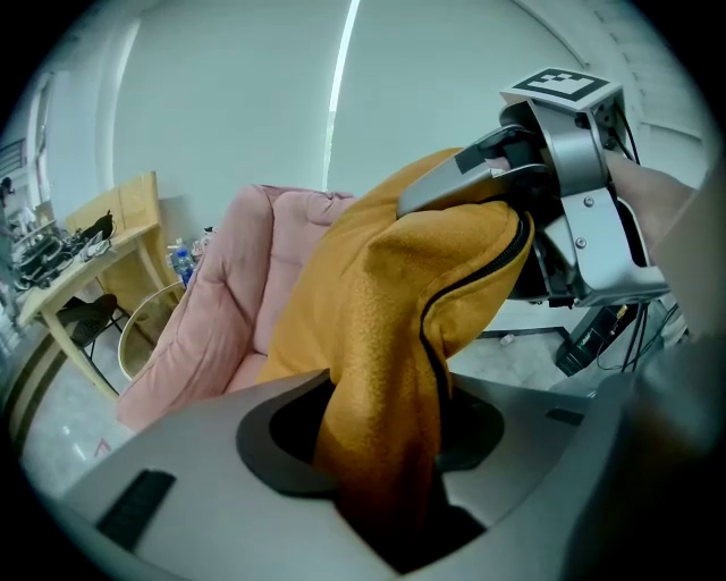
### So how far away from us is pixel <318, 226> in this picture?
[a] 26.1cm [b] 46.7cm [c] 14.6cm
[b]

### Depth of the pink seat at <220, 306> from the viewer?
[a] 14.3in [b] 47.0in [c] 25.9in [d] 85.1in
[a]

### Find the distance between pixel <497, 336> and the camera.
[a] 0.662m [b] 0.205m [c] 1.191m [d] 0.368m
[c]

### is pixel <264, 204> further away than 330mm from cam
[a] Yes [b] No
[a]

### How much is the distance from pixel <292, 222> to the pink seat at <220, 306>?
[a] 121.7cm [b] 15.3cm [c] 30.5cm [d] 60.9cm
[c]

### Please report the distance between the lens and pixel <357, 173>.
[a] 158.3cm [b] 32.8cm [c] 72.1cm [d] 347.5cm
[c]

